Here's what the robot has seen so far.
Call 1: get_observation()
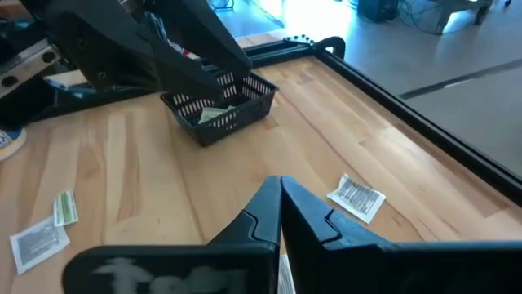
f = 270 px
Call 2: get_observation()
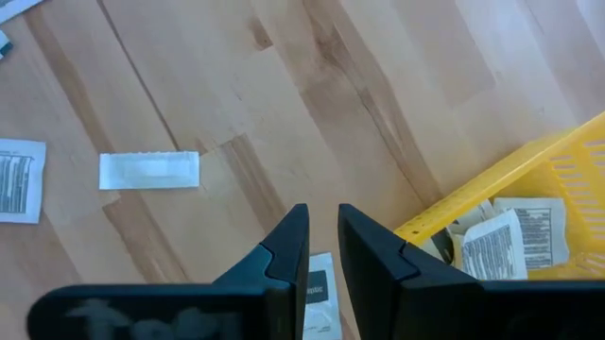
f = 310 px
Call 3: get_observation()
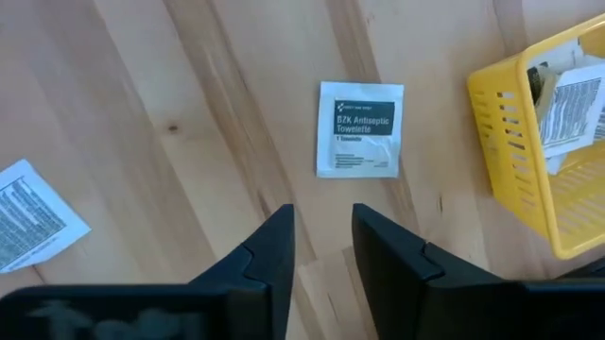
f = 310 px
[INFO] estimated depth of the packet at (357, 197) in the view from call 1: 32.1 cm
